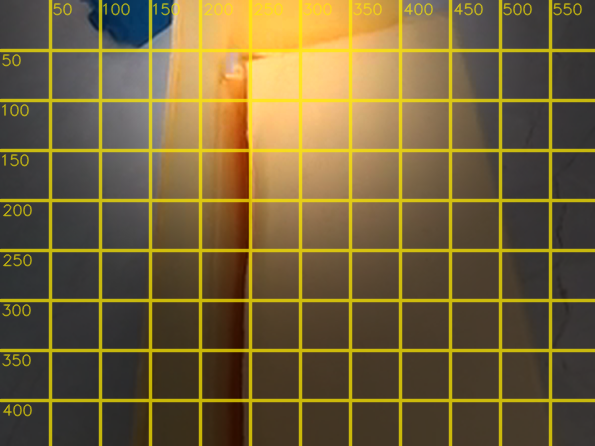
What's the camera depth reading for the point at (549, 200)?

9.5 in

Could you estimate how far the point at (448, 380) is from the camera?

3.6 in

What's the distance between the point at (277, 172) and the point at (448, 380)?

1.8 in

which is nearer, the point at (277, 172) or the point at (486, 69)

the point at (277, 172)

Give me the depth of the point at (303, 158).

4.9 in

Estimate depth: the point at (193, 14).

4.4 in

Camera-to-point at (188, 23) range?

4.3 in

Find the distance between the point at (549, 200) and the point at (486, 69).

2.7 in

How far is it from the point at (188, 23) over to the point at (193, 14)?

0.1 in

